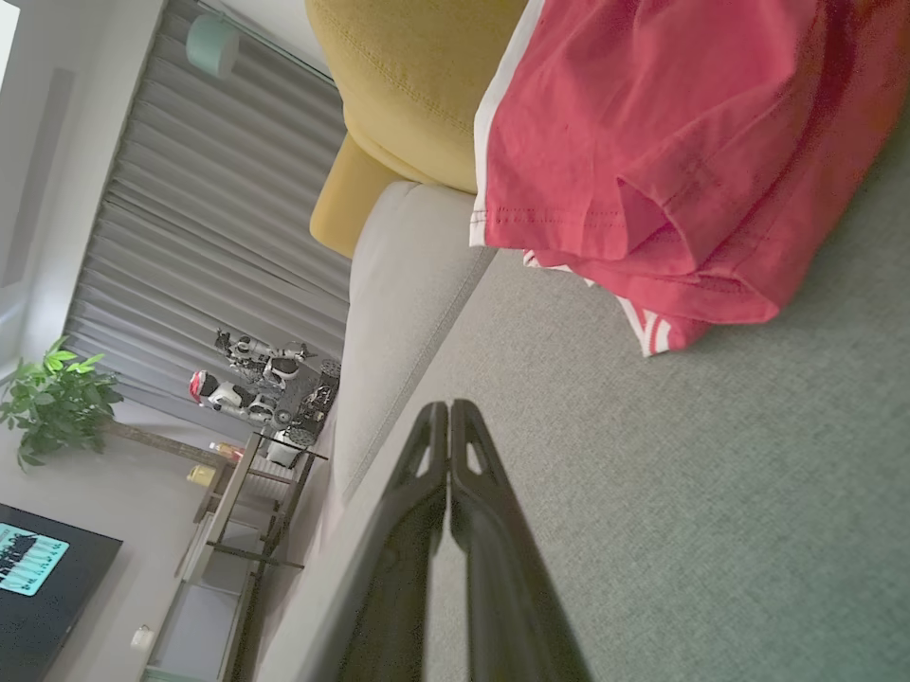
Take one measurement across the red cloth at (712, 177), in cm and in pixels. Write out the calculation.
Physical size ≈ 14.9 cm
Edges: (479, 177), (864, 177)
Apparent size = 864 - 479 = 385 px
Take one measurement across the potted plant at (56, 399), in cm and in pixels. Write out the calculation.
Physical size ≈ 62.8 cm
Edges: (39, 362), (80, 448)
Apparent size = √((80 - 39)² + (448 - 362)²) = 95 px
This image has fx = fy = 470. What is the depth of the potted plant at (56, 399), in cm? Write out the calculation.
Depth = focal length × physical size / apparent size = 470 × 62.8 / 95 = 310.7 cm
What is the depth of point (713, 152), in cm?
14.0
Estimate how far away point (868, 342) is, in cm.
13.1
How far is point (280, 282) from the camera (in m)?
3.757
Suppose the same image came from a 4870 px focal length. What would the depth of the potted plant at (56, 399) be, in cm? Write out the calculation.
Depth = focal length × physical size / apparent size = 4870 × 62.8 / 95 = 3219.3 cm
